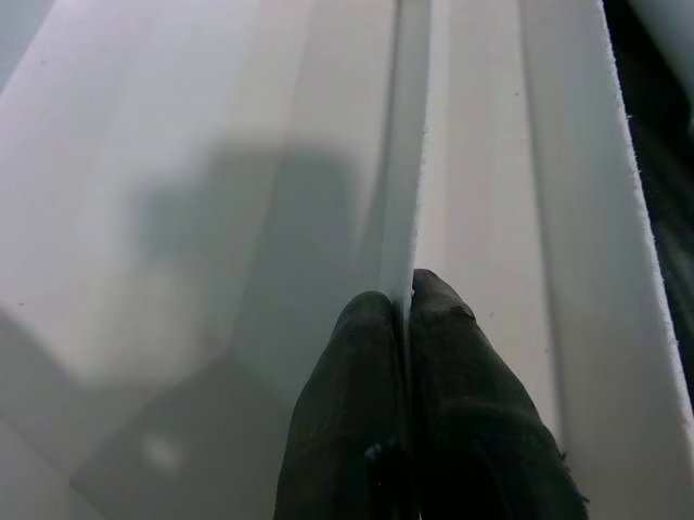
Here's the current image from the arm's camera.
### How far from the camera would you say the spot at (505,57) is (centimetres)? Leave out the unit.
16.3

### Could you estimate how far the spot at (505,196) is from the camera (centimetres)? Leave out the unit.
13.2

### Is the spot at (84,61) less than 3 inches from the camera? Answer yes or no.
no

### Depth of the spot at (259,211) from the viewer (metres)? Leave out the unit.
0.133

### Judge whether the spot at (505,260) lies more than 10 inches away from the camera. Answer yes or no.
no

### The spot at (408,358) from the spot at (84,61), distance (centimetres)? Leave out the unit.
15.9

